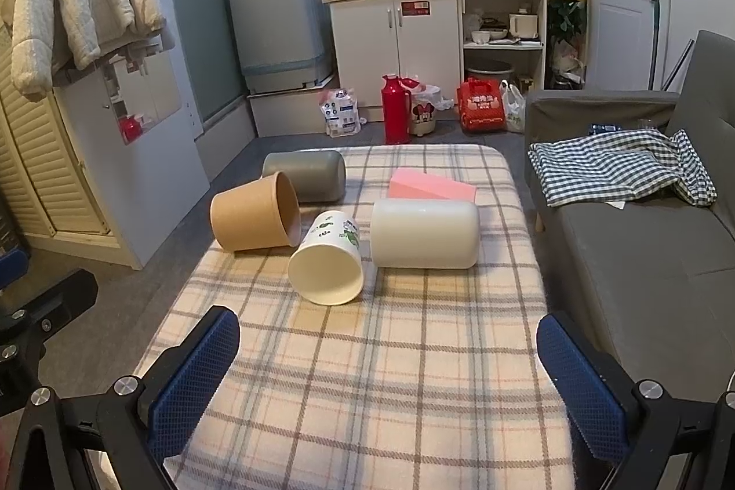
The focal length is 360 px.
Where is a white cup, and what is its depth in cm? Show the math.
Location: (324, 269)
Opposite edges: (302, 242), (362, 280)
Size in pixels = √((362 - 302)² + (280 - 242)²) = 71 px
Actual size ≈ 6.5 cm
Depth = focal length · actual size / size in pixels = 360 · 6.5 / 71 = 33.0 cm
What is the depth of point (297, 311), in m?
0.335
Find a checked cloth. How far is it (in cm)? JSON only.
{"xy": [629, 164], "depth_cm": 78.0}
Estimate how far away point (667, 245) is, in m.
0.604
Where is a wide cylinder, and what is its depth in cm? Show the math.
Location: (411, 232)
Opposite edges: (370, 232), (479, 235)
Size in pixels = √((479 - 370)² + (235 - 232)²) = 109 px
Actual size ≈ 10.2 cm
Depth = focal length · actual size / size in pixels = 360 · 10.2 / 109 = 33.7 cm
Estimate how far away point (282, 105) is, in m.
1.999
